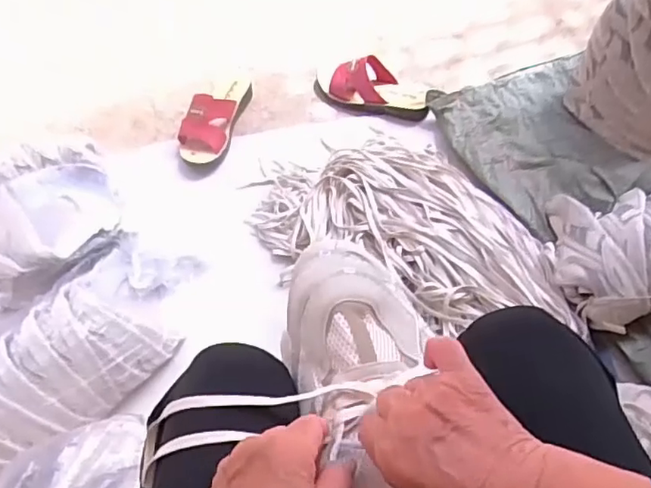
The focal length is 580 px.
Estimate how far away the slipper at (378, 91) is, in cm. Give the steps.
Edges: (316, 75), (426, 92)
True span across the view ~ 20.8 cm
Span in the image = sqrt((426 - 316)**2 + (92 - 75)**2) = 111 px
Distance = focal length * true span / span in the image = 580 * 20.8 / 111 = 108.7 cm
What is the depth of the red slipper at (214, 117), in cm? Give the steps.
Edges: (235, 69), (190, 163)
True span across the view ~ 19.1 cm
Span in the image = sqrt((235 - 190)**2 + (163 - 69)**2) = 104 px
Distance = focal length * true span / span in the image = 580 * 19.1 / 104 = 106.5 cm
